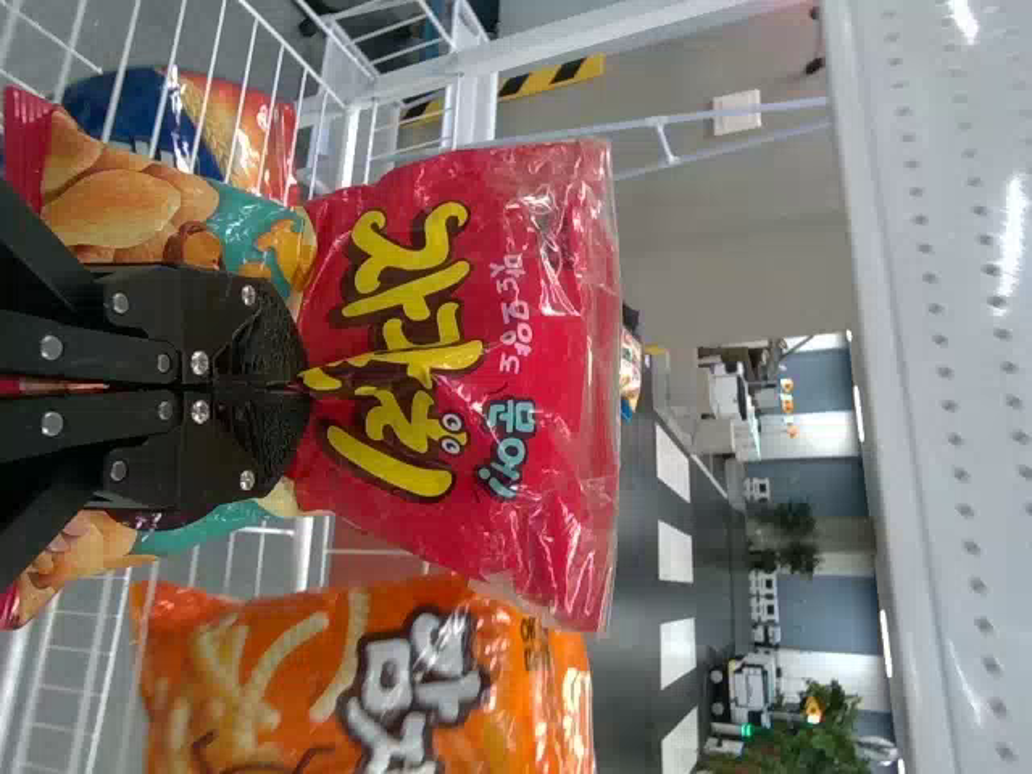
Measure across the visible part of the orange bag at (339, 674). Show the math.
Physical span: about 21.9 cm
Edge pixels: (142, 674), (589, 674)
Apparent span = 589 - 142 = 447 px
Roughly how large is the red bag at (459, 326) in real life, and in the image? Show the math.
Physical span: about 12.9 cm
Edge pixels: (451, 568), (466, 152)
Apparent span = sqrt((466 - 451)^2 + (568 - 152)^2) = 416 px
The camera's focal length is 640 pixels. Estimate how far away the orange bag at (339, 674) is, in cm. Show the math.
Depth = focal length * physical span / apparent span = 640 * 21.9 / 447 = 31.4 cm
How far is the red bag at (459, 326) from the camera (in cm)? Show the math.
Depth = focal length * physical span / apparent span = 640 * 12.9 / 416 = 19.8 cm
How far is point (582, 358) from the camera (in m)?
0.19
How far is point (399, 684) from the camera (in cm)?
29.3
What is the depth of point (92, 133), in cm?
38.0
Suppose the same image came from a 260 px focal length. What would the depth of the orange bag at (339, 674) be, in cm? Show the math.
Depth = focal length * physical span / apparent span = 260 * 21.9 / 447 = 12.7 cm
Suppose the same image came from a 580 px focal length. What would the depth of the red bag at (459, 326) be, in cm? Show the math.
Depth = focal length * physical span / apparent span = 580 * 12.9 / 416 = 18.0 cm
